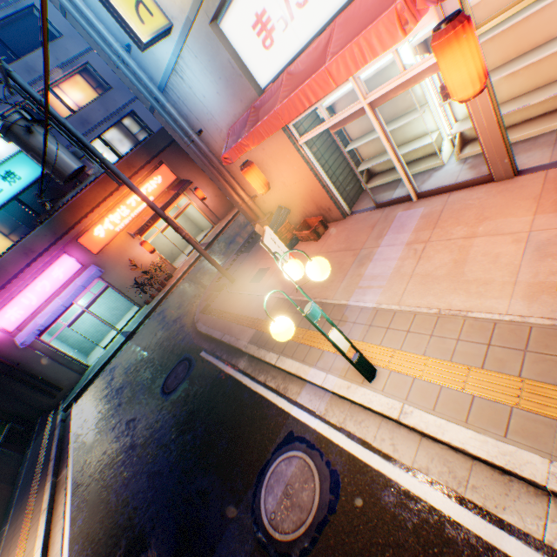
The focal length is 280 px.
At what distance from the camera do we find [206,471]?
5270 millimetres

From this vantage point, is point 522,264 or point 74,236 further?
point 74,236

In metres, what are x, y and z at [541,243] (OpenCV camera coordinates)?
(3.63, -0.49, 3.84)

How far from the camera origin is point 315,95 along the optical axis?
461 cm

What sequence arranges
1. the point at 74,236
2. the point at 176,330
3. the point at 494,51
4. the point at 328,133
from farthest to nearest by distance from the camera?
the point at 74,236
the point at 176,330
the point at 328,133
the point at 494,51

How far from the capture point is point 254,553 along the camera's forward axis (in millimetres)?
3732

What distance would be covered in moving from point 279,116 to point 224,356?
591 cm

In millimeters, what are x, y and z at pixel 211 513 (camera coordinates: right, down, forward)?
(-1110, 3873, 4582)

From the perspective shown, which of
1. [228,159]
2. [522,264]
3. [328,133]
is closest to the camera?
[522,264]

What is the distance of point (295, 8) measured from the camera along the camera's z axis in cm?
486

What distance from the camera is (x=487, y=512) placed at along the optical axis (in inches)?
104

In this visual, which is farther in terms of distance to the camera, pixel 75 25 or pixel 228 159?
pixel 75 25

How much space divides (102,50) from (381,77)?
24.2 feet

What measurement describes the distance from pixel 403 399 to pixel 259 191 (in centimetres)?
632

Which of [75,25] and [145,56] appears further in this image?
[75,25]

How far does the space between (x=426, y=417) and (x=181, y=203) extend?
21.1m

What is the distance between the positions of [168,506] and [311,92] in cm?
790

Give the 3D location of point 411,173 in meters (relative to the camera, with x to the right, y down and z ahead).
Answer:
(3.49, -2.76, 7.33)

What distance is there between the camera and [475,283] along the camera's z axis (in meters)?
4.08

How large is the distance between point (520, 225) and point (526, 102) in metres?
2.75

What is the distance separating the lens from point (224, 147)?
7.36 meters

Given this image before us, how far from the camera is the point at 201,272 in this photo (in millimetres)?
15141

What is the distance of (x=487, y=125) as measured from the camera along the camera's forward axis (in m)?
4.57
